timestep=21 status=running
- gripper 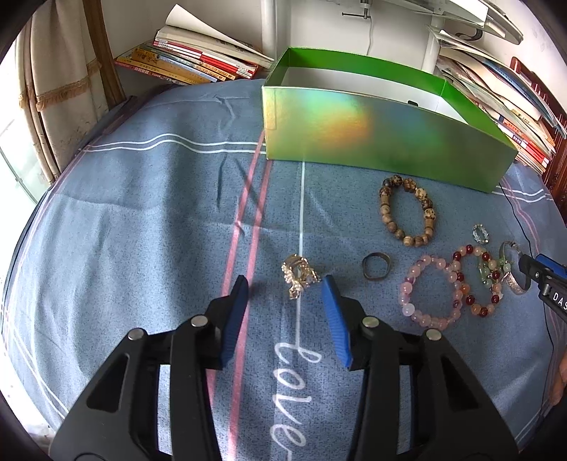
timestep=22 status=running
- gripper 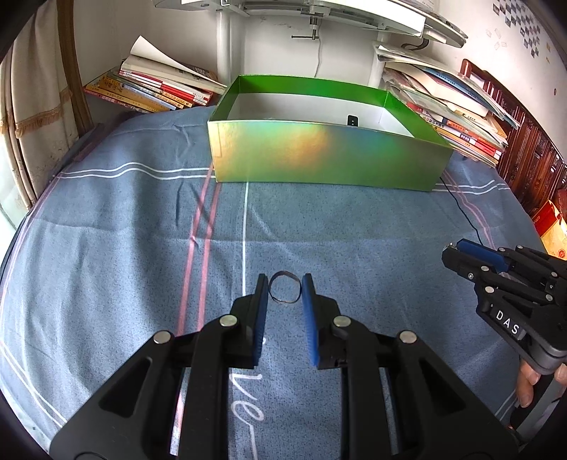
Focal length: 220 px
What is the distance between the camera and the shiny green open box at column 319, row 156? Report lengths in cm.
20.1
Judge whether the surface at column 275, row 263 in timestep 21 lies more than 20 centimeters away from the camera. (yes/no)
No
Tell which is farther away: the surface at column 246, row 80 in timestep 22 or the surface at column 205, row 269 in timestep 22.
surface at column 246, row 80 in timestep 22
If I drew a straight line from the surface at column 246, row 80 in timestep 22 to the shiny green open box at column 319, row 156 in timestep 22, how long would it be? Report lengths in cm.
21.8
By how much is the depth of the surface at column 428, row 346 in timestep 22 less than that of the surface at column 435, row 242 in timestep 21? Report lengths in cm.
8.7
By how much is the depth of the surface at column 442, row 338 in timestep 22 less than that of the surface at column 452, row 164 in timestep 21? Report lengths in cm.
3.2
